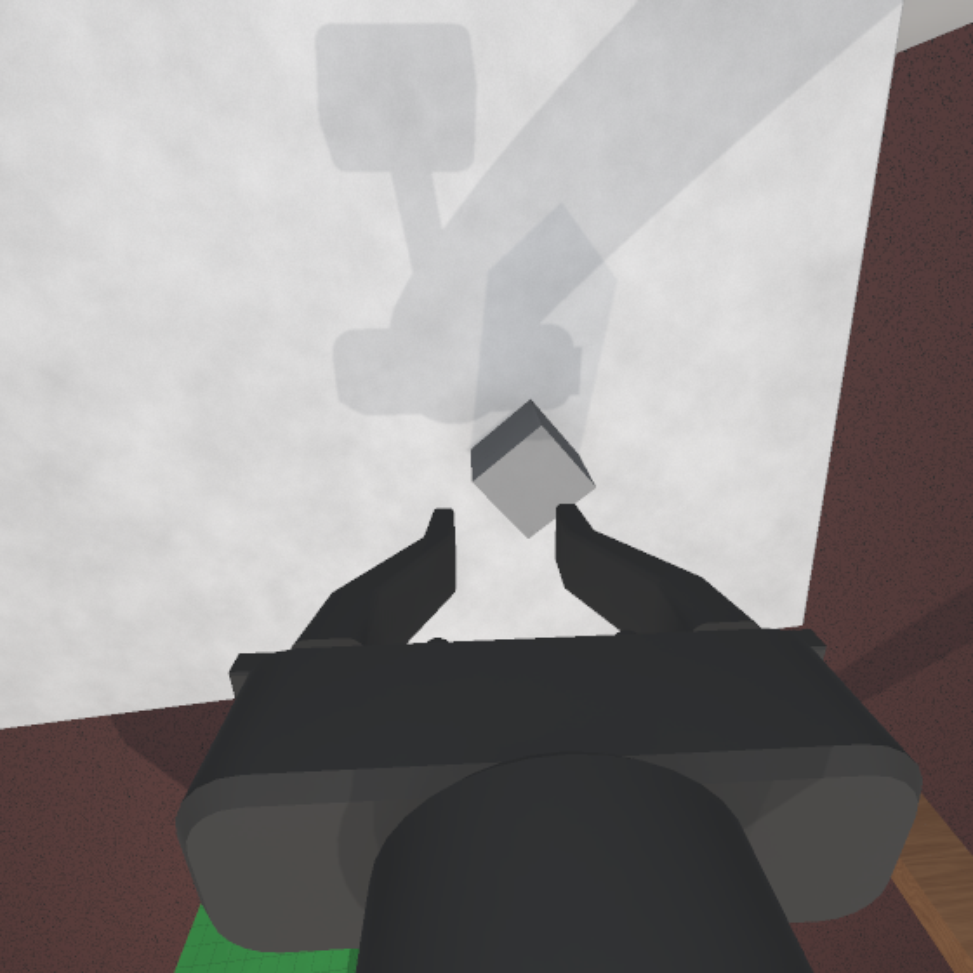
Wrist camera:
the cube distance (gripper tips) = 115 mm
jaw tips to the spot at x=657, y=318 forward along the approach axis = 155 mm
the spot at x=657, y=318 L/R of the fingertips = right
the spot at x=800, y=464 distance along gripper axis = 160 mm
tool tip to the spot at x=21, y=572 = 353 mm
